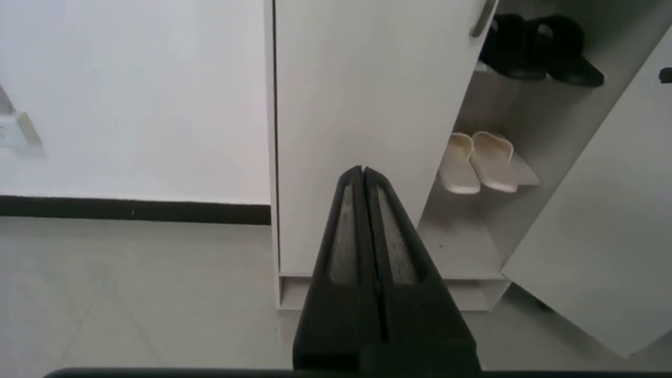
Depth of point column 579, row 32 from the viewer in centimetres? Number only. 54.9
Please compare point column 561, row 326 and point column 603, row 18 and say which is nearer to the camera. point column 603, row 18
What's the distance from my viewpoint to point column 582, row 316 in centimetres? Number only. 68.6
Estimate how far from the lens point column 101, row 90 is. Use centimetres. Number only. 73.0
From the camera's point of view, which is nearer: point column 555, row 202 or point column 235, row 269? point column 555, row 202
